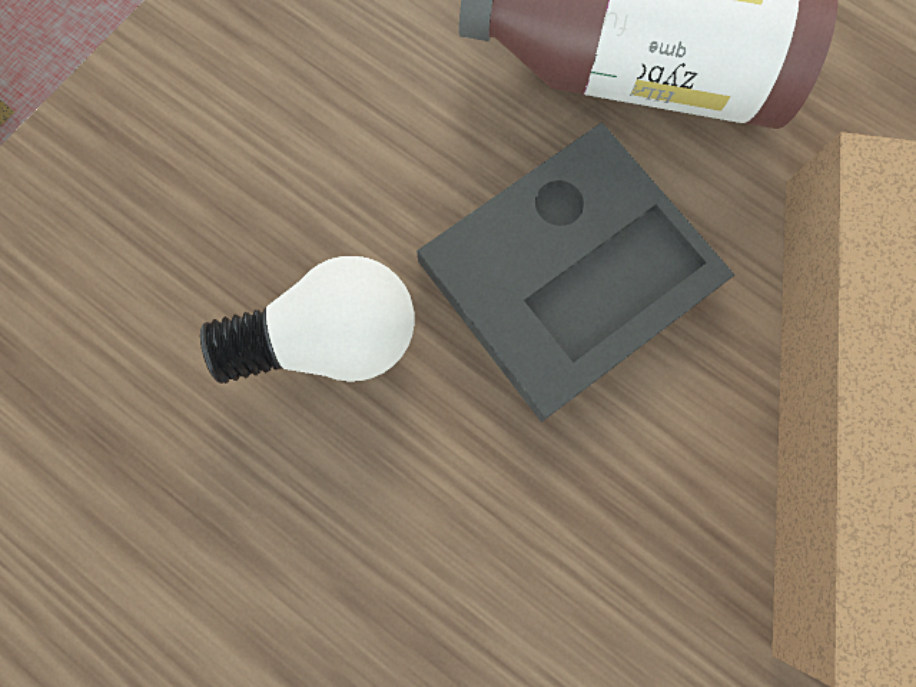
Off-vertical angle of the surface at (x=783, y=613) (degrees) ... 0
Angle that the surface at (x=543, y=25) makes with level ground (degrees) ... 56
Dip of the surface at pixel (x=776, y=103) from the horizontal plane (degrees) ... 77
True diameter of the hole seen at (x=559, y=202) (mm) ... 21
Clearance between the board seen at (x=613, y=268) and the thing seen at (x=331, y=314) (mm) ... 16
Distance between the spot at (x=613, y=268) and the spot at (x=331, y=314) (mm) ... 124
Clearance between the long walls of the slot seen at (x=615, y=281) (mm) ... 33
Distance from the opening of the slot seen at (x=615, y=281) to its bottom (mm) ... 6
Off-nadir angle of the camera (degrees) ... 12
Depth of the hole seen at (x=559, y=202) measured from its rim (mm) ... 6
